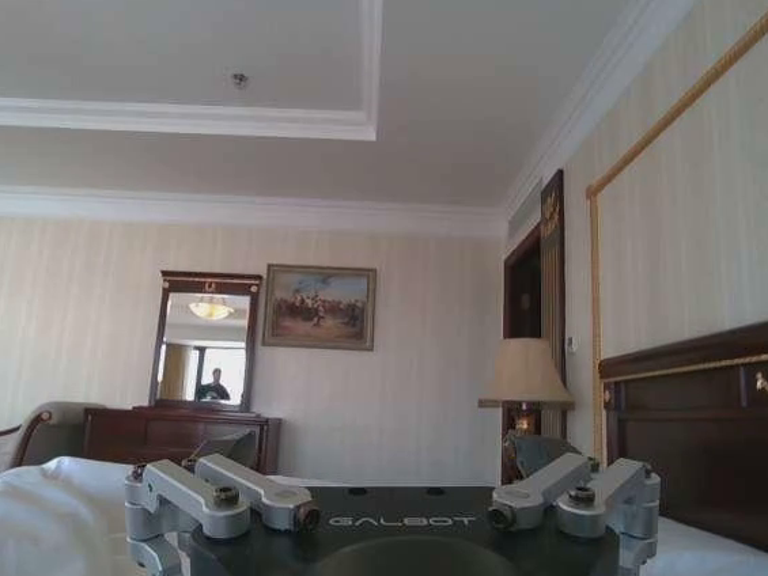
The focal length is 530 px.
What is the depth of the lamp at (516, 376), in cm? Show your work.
Physical size ≈ 39.5 cm
Edge pixels: (501, 341), (535, 418)
Apparent size = √((535 - 501)² + (418 - 341)²) = 84 px
Distance from the camera = focal length × physical size / apparent size = 530 × 39.5 / 84 = 249.2 cm
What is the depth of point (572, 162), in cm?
268.9
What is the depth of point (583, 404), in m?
2.392
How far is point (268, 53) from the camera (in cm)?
259.7
